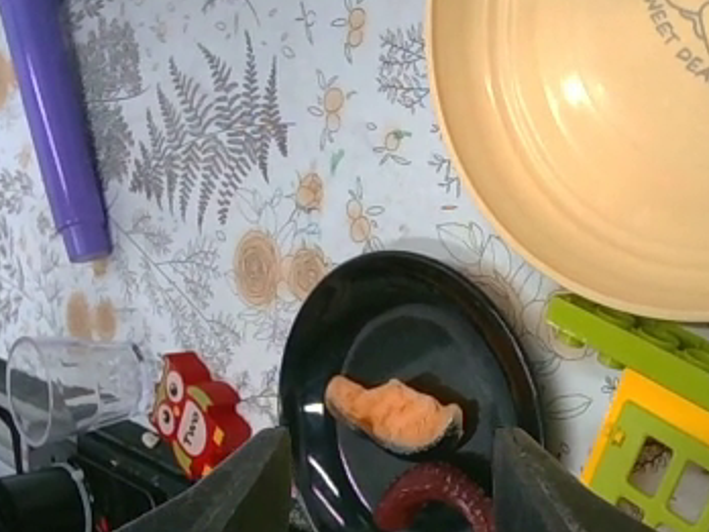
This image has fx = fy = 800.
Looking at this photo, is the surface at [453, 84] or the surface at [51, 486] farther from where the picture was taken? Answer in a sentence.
Checking the surface at [453, 84] against the surface at [51, 486], the farther from the camera turns out to be the surface at [51, 486].
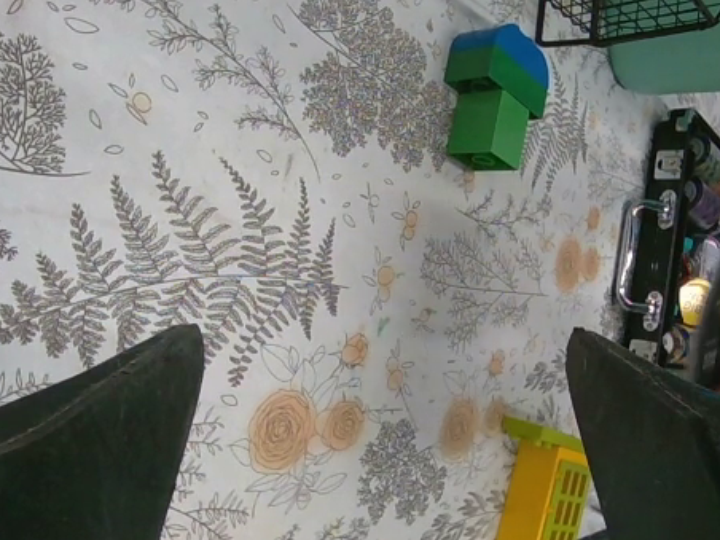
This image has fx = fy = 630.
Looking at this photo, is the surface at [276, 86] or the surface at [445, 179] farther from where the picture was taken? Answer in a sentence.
Checking the surface at [276, 86] against the surface at [445, 179], the farther from the camera turns out to be the surface at [445, 179].
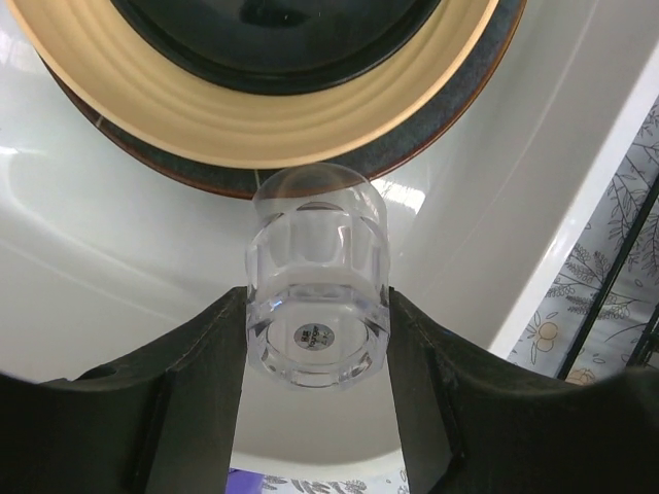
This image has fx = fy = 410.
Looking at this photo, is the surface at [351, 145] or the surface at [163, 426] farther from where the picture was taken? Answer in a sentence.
Checking the surface at [351, 145] against the surface at [163, 426], the farther from the camera turns out to be the surface at [351, 145].
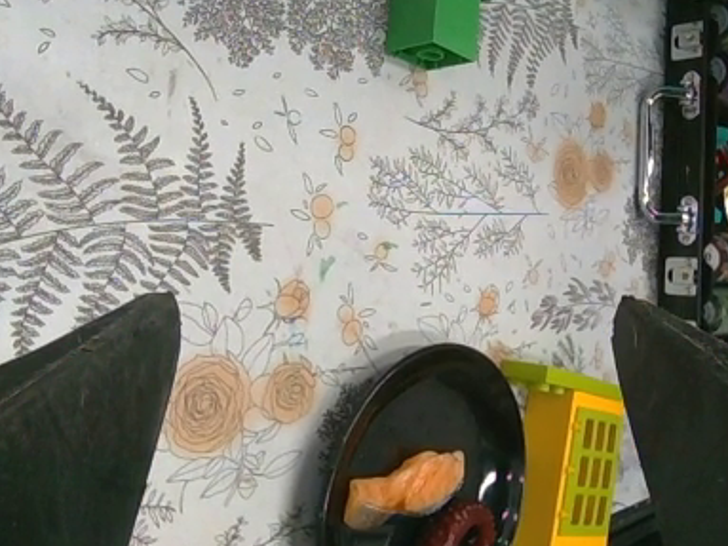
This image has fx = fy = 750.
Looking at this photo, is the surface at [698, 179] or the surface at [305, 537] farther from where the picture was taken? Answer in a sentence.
Checking the surface at [698, 179] against the surface at [305, 537], the farther from the camera turns out to be the surface at [698, 179].
